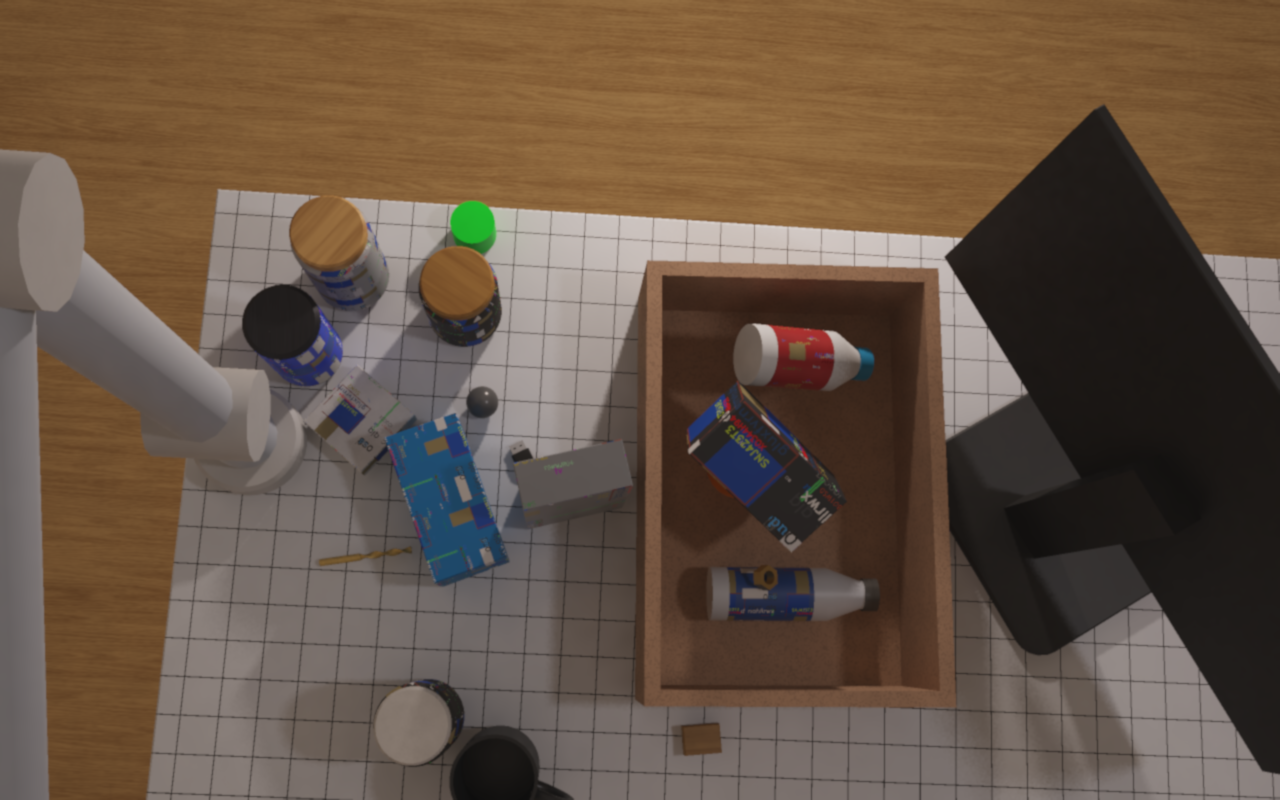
<question>Which is farther from the spot the photo was taken from, the monitor located at (1127, 424) or the bottle located at (788, 595)?</question>
<answer>The bottle.</answer>
<question>Camera-to-ball located at (482, 402) range?</question>
<answer>114.2 centimetres.</answer>
<question>Find the distance between the box located at (764, 466) and the camera.</question>
<answer>102.5 centimetres.</answer>
<question>Give the depth of the surface at (676, 318) relative to the camera.</question>
<answer>119.8 centimetres.</answer>
<question>the depth at the surface at (483, 514)?</question>
<answer>107.3 centimetres.</answer>
<question>What's the as-the-crow-flies distance from the monitor located at (1127, 424) to the box located at (764, 466)?</question>
<answer>28.3 centimetres.</answer>
